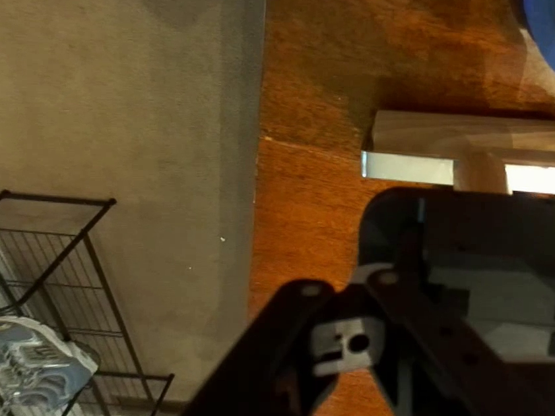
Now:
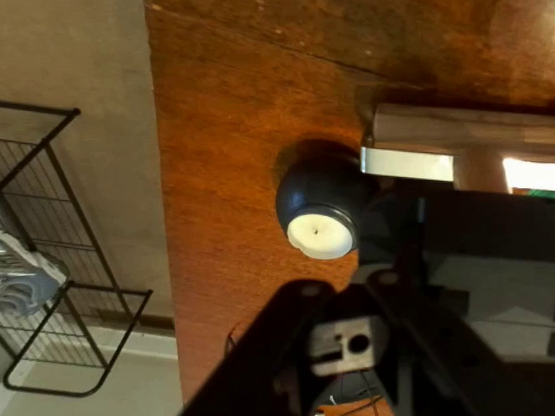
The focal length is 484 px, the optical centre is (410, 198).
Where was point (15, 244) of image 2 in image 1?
[51, 334]
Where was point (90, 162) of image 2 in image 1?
[122, 249]
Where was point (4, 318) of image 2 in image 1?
[30, 412]
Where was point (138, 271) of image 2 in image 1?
[161, 355]
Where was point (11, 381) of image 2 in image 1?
out of view
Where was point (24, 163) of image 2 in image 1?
[64, 254]
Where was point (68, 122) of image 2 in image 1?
[105, 212]
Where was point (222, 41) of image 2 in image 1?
[320, 162]
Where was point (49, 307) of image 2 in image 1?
[72, 397]
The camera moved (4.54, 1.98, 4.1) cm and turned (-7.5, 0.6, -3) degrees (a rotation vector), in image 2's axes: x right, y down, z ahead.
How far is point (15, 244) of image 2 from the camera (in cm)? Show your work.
Same point in image 1: (51, 334)
Lens distortion: small
Corrected for the turn = (51, 334) rotated by (7.5, -0.6, 3) degrees = (47, 250)
Parallax in x = 47 - 15 = 32 px
Pixels from centre = 47 - 410 = -363 px
Depth = (focal length * move right - pixels from centre * move ahead) / parallax = (484 * 4.54 - (-363) * 4.1) / 32 = (2197.36 - (-1488.3)) / 32 = 3685.66 / 32 = 115.2 cm
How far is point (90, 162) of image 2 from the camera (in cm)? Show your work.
Same point in image 1: (122, 249)
Lens distortion: small
Corrected for the turn = (122, 249) rotated by (7.5, -0.6, 3) degrees = (115, 170)
Parallax in x = 115 - 90 = 25 px
Pixels from centre = 115 - 410 = -295 px
Depth = (focal length * move right - pixels from centre * move ahead) / parallax = (484 * 4.54 - (-295) * 4.1) / 25 = (2197.36 - (-1209.5)) / 25 = 3406.86 / 25 = 136.3 cm
